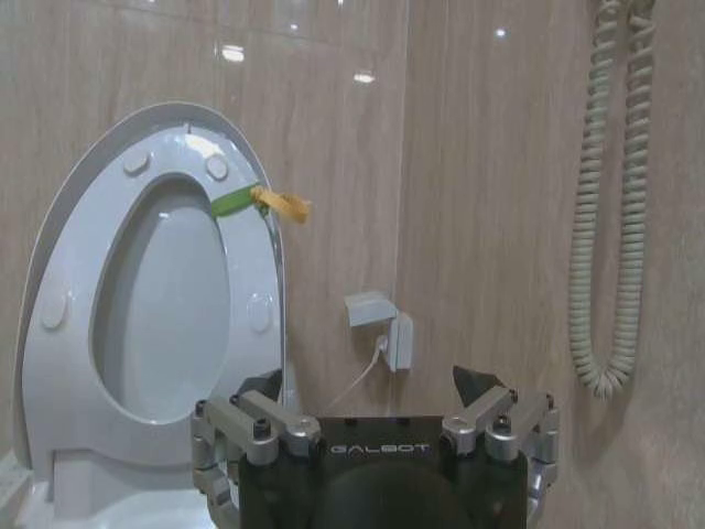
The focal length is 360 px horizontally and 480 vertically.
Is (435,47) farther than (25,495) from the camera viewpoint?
Yes

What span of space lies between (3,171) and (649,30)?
1.162 meters

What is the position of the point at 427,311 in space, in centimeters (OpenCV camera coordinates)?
(15.4, 6.5, 76.8)

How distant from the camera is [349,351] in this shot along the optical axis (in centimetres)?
99.2

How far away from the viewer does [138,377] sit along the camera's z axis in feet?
1.962

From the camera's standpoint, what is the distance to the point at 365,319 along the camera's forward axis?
85.2 centimetres

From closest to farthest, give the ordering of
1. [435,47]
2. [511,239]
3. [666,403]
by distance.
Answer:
[666,403], [511,239], [435,47]

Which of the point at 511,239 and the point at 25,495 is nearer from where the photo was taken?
the point at 511,239

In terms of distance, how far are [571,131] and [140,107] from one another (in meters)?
0.892

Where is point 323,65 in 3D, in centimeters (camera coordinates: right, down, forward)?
(-8.5, -39.5, 91.3)

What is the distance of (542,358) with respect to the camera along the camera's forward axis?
0.425 meters

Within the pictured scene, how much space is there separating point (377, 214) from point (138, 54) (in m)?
0.645

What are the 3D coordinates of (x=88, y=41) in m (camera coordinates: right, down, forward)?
(-0.613, -0.394, 0.809)

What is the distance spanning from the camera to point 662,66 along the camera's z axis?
0.308 meters

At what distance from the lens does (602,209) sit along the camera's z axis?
359mm

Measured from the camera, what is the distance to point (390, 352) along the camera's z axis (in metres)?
0.883

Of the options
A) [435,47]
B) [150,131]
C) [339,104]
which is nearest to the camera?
[150,131]

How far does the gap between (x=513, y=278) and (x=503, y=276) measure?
0.023m

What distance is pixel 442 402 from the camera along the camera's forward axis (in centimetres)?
68.9

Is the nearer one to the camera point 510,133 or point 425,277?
point 510,133

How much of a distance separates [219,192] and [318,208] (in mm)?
369

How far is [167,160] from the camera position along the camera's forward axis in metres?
0.600
